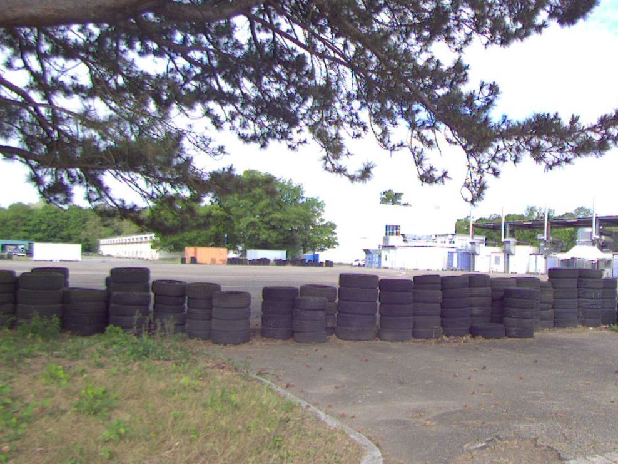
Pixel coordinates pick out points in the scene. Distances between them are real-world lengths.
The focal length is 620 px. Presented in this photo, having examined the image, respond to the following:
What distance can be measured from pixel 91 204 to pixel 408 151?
6479 mm

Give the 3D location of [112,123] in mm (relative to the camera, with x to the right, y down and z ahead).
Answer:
(-2195, -1177, 7385)

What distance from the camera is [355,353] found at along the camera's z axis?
29.7ft

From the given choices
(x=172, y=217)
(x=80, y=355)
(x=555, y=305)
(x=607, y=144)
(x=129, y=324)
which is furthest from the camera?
(x=555, y=305)

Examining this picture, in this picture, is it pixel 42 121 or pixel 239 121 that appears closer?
pixel 42 121

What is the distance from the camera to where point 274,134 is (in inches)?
514

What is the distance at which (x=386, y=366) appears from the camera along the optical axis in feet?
26.7

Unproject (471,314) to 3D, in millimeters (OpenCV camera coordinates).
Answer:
(3286, 1595, 12066)

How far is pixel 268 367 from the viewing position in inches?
307

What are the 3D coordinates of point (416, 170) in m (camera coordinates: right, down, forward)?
(1.34, -0.72, 7.54)

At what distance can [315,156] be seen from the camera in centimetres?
711

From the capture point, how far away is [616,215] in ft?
233

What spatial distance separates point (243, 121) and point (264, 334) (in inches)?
159

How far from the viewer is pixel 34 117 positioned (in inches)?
302

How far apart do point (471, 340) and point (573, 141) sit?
4756 millimetres

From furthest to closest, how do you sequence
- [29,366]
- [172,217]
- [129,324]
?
[172,217] > [129,324] > [29,366]

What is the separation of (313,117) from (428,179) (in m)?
1.59

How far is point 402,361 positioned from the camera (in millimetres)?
8395

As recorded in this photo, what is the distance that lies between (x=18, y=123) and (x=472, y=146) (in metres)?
6.13

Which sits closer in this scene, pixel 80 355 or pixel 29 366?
pixel 29 366

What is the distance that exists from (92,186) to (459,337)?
7.10 meters

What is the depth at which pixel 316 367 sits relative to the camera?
792 cm

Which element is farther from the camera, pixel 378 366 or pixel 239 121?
pixel 239 121
